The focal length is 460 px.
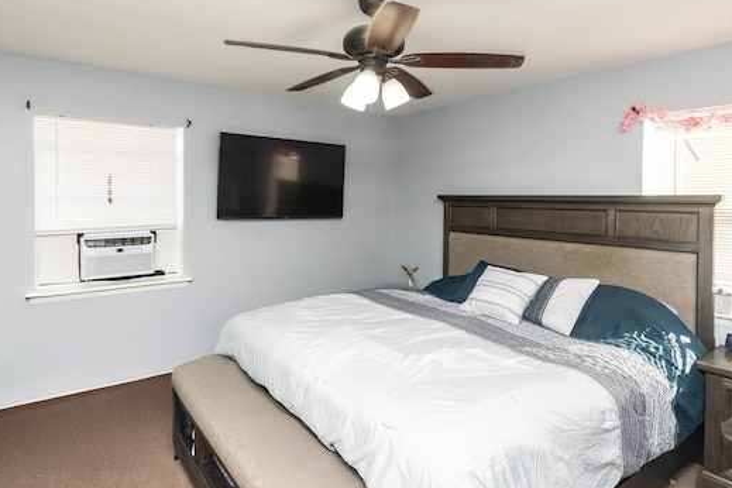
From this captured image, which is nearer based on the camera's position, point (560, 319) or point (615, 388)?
point (615, 388)

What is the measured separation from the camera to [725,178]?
2629mm

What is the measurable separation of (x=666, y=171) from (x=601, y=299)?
3.30 feet

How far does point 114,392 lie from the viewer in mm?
3641

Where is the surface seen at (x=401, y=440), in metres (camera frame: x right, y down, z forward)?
(0.12, 0.66, 1.56)

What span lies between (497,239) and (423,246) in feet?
3.51

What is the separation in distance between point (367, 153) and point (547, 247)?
7.52ft

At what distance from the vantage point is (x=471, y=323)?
2813 mm

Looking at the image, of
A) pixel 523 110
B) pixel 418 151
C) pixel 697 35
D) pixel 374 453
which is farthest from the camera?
pixel 418 151

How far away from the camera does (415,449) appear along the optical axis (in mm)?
1510

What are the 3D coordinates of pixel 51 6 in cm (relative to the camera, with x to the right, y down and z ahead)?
(-157, -119, 242)

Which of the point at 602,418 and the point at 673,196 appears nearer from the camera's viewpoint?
the point at 602,418

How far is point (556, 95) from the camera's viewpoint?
3.45m

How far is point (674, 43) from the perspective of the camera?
101 inches

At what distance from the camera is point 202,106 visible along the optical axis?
3.99 meters

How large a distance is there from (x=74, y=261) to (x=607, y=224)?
3933 mm

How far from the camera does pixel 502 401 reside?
5.61 feet

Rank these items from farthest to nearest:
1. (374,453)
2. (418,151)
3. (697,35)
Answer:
(418,151), (697,35), (374,453)

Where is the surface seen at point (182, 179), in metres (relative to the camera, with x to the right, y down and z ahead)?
(-1.53, -0.54, 3.99)

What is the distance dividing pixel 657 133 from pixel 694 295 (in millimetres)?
1086

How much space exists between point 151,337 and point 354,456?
2.80 meters

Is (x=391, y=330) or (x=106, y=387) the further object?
(x=106, y=387)

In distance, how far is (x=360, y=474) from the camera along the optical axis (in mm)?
1700
